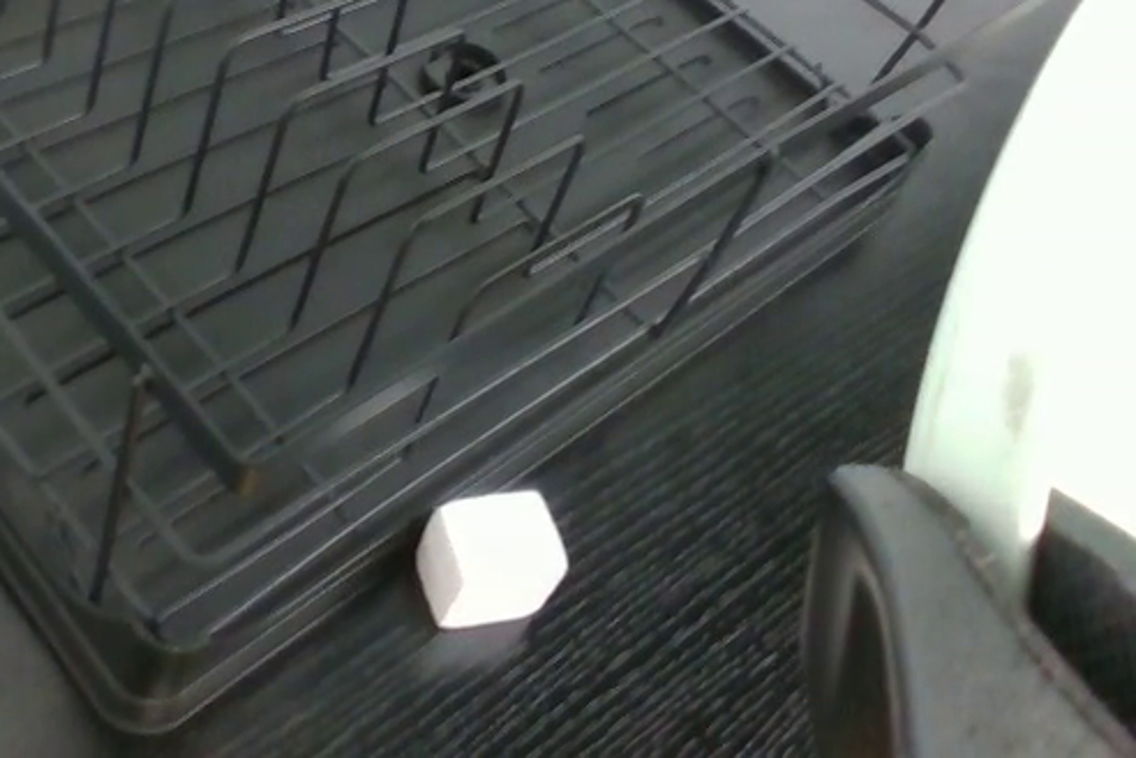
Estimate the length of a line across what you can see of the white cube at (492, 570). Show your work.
Real span ~ 4.0 cm
Endpoints: (481, 498), (501, 621)
Apparent span = sqrt((501 - 481)**2 + (621 - 498)**2) = 125 px
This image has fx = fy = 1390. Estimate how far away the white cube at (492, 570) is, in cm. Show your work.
Distance from the camera = focal length * real span / apparent span = 1390 * 4.0 / 125 = 44.5 cm
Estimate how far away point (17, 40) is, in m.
0.57
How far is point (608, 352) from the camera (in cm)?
52.5
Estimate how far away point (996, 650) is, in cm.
10.0
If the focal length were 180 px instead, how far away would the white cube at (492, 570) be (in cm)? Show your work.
Distance from the camera = focal length * real span / apparent span = 180 * 4.0 / 125 = 5.8 cm
